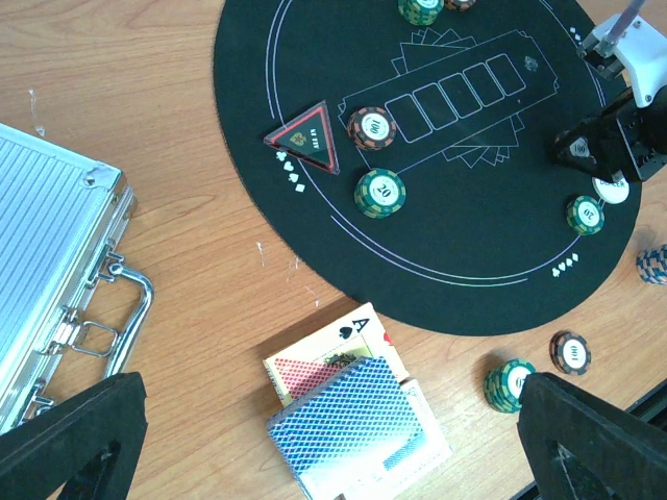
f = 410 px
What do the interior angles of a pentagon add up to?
540 degrees
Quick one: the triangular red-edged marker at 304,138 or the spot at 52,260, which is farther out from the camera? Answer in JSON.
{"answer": "triangular red-edged marker"}
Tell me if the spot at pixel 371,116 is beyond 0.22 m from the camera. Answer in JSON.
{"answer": true}
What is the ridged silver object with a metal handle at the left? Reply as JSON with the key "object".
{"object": "case"}
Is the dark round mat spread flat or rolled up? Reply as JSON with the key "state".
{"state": "spread flat"}
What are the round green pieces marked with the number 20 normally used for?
Betting in games like poker
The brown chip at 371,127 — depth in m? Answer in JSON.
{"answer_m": 0.367}
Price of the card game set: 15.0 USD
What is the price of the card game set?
The card game set costs 15.0 USD.
